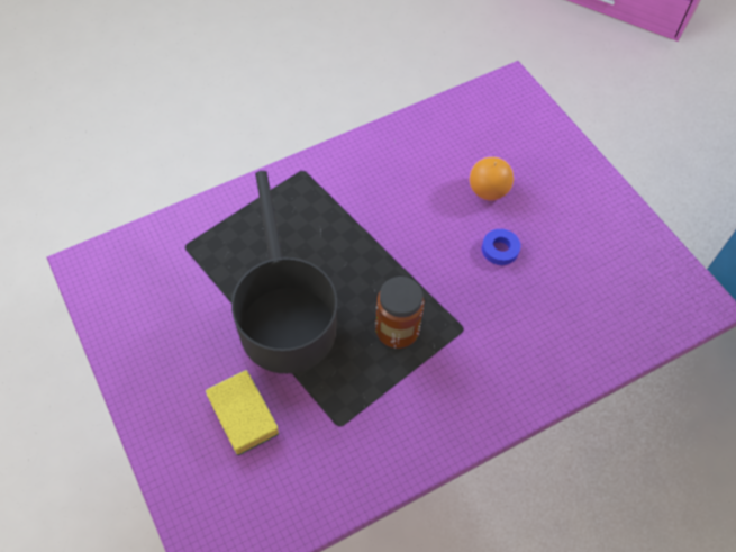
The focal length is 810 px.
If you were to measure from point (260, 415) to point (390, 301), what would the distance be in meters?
0.27

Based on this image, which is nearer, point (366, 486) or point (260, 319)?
point (366, 486)

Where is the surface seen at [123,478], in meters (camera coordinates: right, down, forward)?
(-0.578, 0.477, 1.884)

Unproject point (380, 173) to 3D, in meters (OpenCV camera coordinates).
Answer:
(0.023, -0.195, 1.550)

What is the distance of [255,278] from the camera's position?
134.8cm

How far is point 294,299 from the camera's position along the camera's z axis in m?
1.40

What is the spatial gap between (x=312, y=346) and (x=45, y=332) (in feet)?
3.61

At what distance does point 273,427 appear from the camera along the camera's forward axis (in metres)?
1.25

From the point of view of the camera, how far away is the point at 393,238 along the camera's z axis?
1475 millimetres

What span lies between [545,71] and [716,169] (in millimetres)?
590

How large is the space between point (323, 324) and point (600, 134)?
141.8 cm

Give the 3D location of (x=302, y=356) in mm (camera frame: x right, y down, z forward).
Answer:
(-104, 129, 1285)

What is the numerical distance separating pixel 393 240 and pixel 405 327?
0.23 metres

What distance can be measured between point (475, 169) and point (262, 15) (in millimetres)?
1493

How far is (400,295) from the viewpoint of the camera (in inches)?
50.18

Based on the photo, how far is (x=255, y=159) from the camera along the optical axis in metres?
2.38

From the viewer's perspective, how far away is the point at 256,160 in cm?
237.9

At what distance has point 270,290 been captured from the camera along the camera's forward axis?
4.607ft

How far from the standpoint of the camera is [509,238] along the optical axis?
1.46 metres
